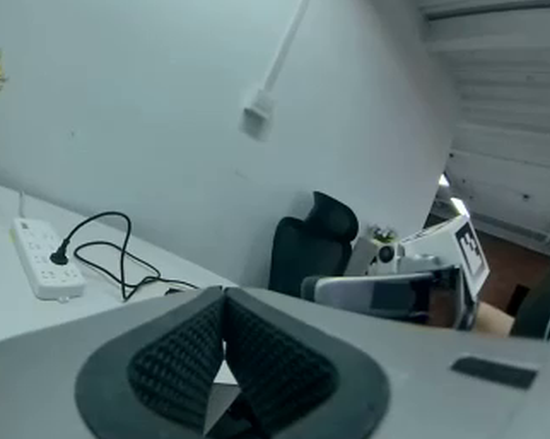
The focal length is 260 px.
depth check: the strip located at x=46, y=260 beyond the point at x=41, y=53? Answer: Nope.
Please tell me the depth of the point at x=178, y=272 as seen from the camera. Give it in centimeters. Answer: 71.4 cm.
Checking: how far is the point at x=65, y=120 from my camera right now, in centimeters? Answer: 54.1 cm.
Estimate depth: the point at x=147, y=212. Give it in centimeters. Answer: 79.6 cm.
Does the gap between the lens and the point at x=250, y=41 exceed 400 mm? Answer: Yep.
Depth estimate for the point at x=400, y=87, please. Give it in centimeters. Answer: 140.8 cm.
